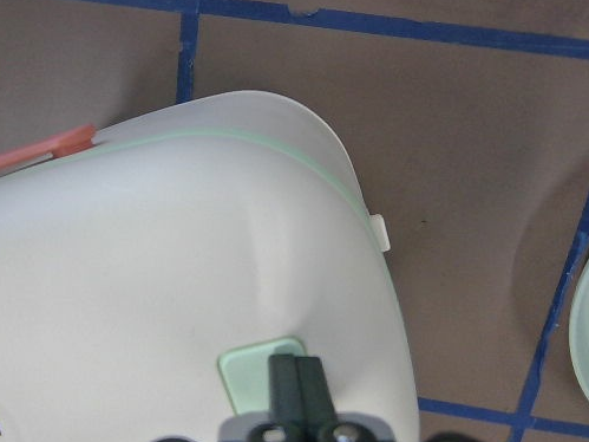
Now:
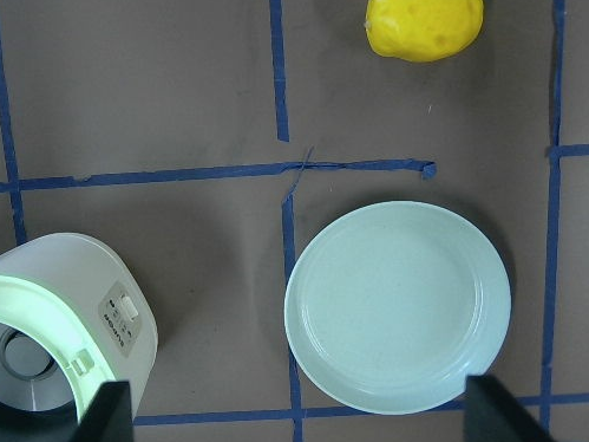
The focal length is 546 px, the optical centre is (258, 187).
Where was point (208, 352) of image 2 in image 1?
[421, 314]
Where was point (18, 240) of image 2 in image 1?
[179, 93]
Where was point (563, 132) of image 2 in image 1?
out of view
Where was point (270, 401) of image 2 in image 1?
[490, 396]
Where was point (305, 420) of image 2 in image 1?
[528, 431]
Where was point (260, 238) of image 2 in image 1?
[560, 162]
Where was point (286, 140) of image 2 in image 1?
out of view
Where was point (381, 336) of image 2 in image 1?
out of view
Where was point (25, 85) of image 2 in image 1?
out of view
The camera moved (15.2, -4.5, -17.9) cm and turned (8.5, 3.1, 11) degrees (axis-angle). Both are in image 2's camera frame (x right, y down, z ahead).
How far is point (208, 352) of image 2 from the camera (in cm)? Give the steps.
Match in image 1: (421, 314)
Lens distortion: small
With the camera's turn undone = (421, 314) rotated by (-8.5, -3.1, -11) degrees = (425, 367)
Disparity in x = 425 - 208 = 217 px
Pixels from centre = 425 - 258 = 167 px
Depth = (focal length * move right - pixels from centre * move ahead) / disparity = (546 * 15.2 - 167 * (-17.9)) / 217 = (8299.2 - (-2989.3)) / 217 = 11288.5 / 217 = 52.0 cm
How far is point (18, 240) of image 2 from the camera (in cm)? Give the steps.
Match in image 1: (179, 93)
Lens distortion: small
With the camera's turn undone = (179, 93) rotated by (-8.5, -3.1, -11) degrees = (141, 193)
Disparity in x = 141 - 18 = 123 px
Pixels from centre = 141 - 258 = -117 px
Depth = (focal length * move right - pixels from centre * move ahead) / disparity = (546 * 15.2 - (-117) * (-17.9)) / 123 = (8299.2 - 2094.3) / 123 = 6204.9 / 123 = 50.4 cm
